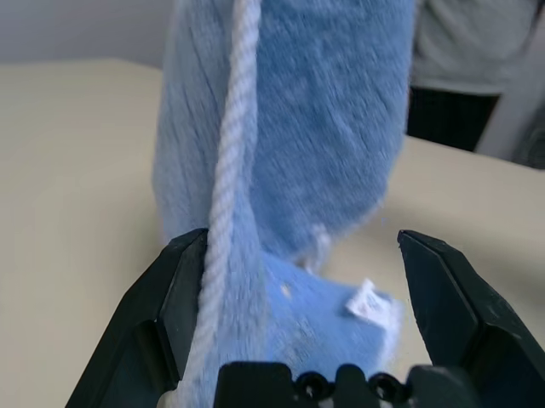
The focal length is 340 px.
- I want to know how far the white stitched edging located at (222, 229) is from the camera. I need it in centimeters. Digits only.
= 11
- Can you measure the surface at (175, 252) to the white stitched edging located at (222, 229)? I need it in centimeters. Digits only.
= 2
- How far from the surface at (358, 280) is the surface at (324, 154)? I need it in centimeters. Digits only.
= 14
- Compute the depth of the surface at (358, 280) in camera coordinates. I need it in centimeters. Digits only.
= 29
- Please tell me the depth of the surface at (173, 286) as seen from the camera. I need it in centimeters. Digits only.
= 8
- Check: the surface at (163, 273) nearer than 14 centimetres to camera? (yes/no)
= yes
